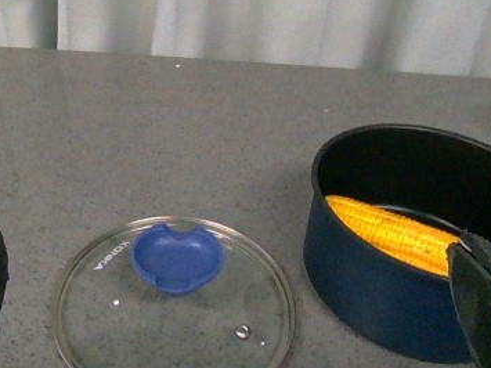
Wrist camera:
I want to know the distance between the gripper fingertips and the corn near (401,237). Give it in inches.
12.0
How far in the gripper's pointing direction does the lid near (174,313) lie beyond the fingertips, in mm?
194
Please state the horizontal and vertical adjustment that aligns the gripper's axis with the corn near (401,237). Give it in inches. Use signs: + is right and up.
(5.7, -6.8)
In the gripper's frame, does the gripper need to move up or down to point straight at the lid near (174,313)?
down
